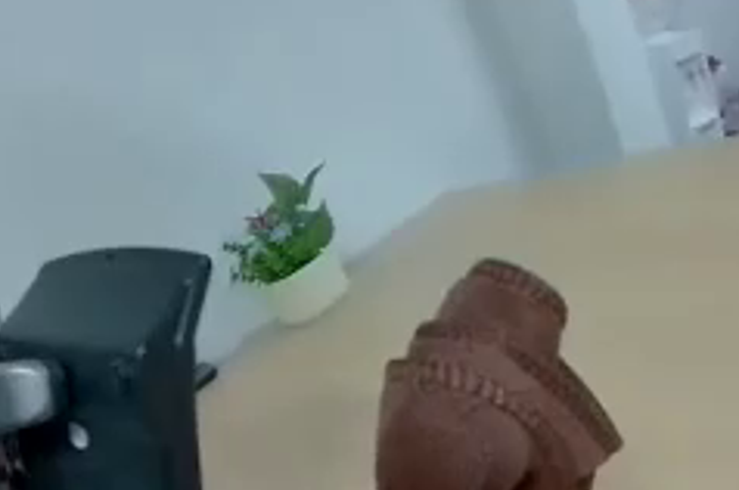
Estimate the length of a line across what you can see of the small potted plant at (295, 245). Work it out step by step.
Actual size ~ 14.9 cm
Opposite edges: (233, 260), (330, 238)
Size in the image = sqrt((330 - 233)**2 + (260 - 238)**2) = 99 px
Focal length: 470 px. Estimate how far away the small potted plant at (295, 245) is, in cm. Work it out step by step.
Depth = focal length * actual size / size in the image = 470 * 14.9 / 99 = 70.7 cm
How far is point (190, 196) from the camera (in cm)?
70.8
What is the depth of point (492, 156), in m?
1.268
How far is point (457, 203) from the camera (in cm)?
96.2
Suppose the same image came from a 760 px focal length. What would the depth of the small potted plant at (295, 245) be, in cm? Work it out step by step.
Depth = focal length * actual size / size in the image = 760 * 14.9 / 99 = 114.4 cm
